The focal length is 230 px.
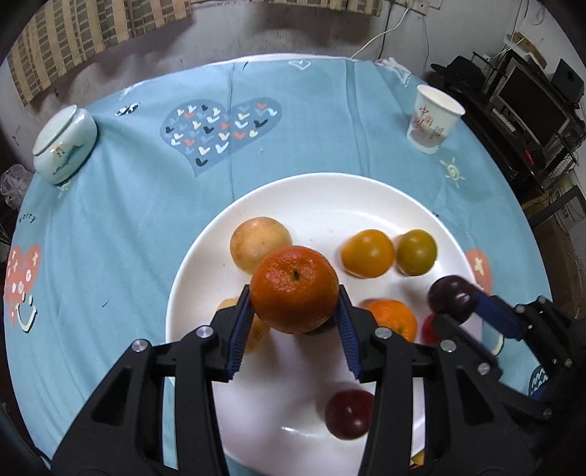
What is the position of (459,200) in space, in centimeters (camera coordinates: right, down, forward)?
(21.4, -4.1, 23.1)

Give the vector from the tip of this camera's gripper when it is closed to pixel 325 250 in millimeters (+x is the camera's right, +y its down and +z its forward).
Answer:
(27, -19, 58)

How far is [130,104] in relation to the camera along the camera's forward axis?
10.64 inches

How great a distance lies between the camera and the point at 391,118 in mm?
295

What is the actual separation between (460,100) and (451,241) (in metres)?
1.024

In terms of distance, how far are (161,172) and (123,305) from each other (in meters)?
0.150

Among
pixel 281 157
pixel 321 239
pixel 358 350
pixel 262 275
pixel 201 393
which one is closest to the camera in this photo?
pixel 201 393

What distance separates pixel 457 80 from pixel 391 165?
956 mm

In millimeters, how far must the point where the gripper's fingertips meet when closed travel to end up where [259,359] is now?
67

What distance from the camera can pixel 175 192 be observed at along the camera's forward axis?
0.210 m

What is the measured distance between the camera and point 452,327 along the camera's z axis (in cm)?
9.8

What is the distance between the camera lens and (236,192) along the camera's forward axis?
216 mm

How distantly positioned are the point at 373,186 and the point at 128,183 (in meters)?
0.267

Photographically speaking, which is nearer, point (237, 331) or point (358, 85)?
point (237, 331)

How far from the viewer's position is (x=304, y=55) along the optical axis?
367 millimetres

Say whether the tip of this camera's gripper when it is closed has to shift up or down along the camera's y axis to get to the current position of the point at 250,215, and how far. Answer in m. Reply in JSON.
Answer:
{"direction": "up", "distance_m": 0.048}

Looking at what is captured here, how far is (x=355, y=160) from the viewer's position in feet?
0.794

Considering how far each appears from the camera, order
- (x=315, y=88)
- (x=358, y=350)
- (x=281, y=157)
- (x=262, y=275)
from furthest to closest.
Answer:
(x=315, y=88) > (x=281, y=157) > (x=262, y=275) > (x=358, y=350)

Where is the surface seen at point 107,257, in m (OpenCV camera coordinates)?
(-0.191, 0.026, 0.173)

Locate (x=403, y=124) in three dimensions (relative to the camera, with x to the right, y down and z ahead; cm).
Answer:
(17.1, -16.8, 29.2)

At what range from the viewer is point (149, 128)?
9.67 inches

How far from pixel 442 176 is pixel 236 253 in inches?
10.71

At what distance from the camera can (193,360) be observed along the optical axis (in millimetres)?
61

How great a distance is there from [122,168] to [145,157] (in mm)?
38

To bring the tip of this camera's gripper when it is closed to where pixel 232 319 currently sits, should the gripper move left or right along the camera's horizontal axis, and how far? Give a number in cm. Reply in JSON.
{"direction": "left", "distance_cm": 2.5}

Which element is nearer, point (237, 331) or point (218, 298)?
point (237, 331)
